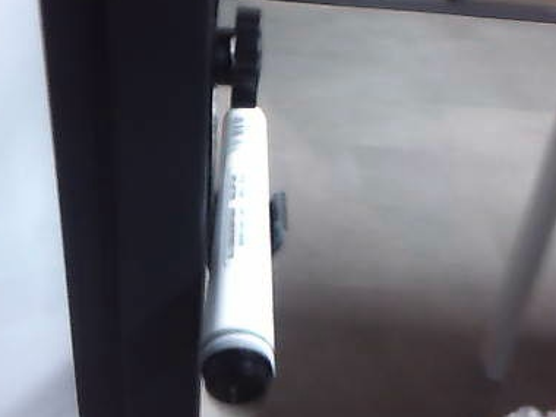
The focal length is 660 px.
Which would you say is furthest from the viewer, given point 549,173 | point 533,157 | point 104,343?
point 533,157

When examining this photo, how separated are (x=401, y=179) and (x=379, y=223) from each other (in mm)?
225

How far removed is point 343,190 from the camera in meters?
1.77

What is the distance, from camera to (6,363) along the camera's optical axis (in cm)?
21.4

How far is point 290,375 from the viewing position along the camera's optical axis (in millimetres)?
1270

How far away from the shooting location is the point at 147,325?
188 millimetres

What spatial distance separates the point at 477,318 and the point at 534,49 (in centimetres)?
167.1

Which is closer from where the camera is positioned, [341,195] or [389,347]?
[389,347]

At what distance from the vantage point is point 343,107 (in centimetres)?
215.2

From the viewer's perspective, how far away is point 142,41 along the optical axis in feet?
0.45

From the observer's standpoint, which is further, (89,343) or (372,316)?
(372,316)

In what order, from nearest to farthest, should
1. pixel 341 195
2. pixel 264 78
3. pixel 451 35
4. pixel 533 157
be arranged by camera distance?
1. pixel 341 195
2. pixel 533 157
3. pixel 264 78
4. pixel 451 35

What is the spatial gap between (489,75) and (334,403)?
1640 millimetres

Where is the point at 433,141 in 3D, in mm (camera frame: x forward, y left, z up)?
(2017, -477, 206)

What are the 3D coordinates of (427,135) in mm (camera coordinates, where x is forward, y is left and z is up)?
(2049, -467, 228)

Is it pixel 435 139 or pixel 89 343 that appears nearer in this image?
pixel 89 343

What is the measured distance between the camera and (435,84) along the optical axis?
7.722 feet

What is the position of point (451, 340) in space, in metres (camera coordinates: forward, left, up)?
(1.372, -0.355, -0.269)

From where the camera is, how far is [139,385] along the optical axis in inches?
8.06

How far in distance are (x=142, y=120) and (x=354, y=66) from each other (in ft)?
7.69

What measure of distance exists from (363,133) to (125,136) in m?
1.91

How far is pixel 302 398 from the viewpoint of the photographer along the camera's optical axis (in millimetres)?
1234

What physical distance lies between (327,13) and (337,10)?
70mm
